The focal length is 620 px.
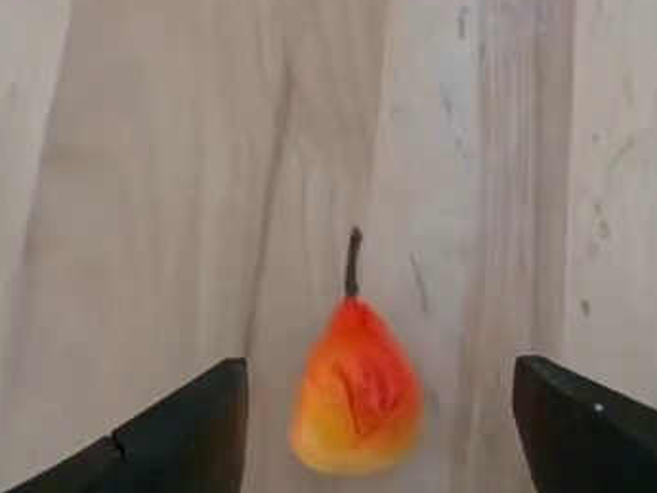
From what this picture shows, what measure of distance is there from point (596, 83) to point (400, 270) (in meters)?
0.064

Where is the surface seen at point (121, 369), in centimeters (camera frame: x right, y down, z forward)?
(-5.3, 3.1, 15.4)

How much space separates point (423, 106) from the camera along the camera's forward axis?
155 mm

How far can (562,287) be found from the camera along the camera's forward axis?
13.9 cm

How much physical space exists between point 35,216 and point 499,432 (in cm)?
13.4

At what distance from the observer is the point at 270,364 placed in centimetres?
14.7

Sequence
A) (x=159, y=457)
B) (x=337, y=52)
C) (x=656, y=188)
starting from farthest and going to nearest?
(x=337, y=52) → (x=656, y=188) → (x=159, y=457)

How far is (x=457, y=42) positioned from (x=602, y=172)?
48 millimetres

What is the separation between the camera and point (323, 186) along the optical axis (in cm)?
15.5

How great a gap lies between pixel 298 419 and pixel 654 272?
3.31 inches

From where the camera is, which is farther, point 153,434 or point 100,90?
point 100,90

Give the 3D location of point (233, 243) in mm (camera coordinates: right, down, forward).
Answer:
(-24, -1, 156)

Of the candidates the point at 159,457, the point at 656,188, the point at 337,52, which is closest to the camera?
the point at 159,457

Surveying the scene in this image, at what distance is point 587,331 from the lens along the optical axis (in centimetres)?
13.6

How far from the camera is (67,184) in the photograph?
0.170 metres

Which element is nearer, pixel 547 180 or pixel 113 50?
pixel 547 180

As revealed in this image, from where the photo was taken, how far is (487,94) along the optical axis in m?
0.153

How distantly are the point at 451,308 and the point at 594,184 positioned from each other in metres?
0.044

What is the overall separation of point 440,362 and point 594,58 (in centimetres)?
8.2

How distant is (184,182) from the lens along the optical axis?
0.163m

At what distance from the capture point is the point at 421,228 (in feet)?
0.486

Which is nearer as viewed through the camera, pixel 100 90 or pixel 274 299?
pixel 274 299

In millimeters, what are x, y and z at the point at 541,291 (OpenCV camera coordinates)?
(48, 10, 139)
